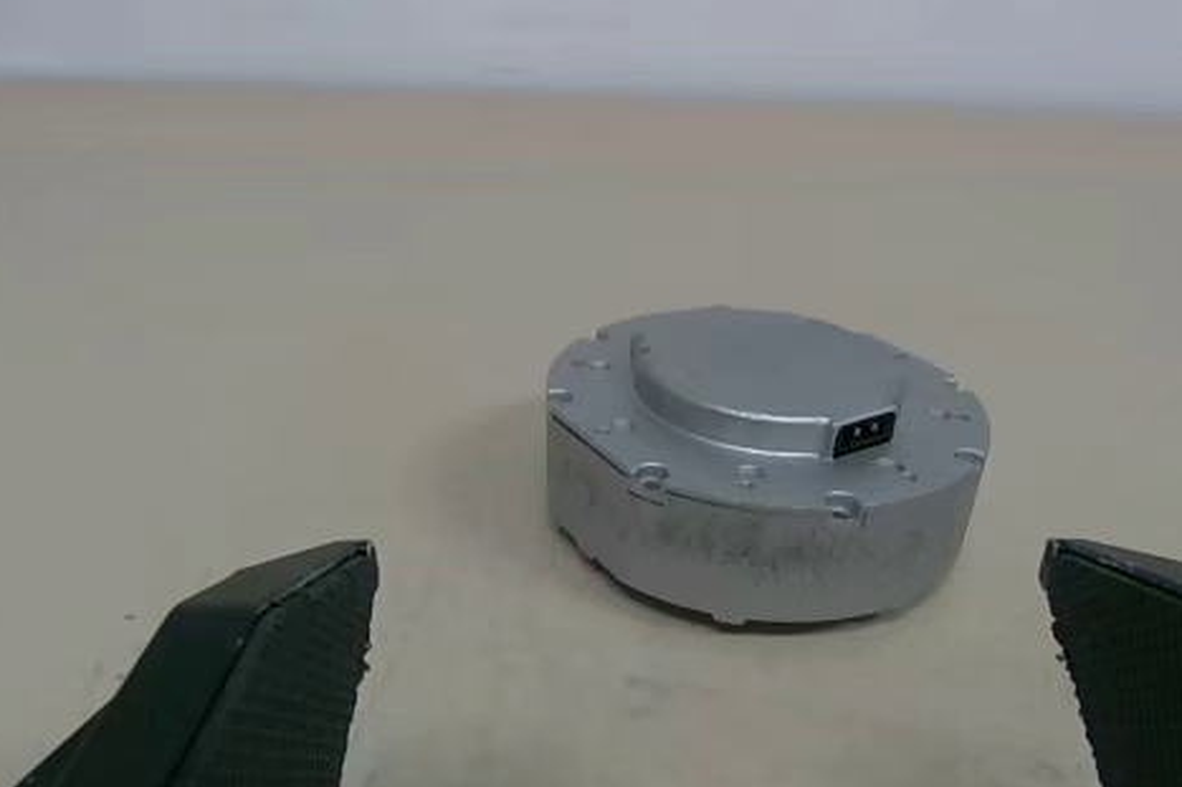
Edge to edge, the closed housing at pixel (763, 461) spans 81 millimeters.
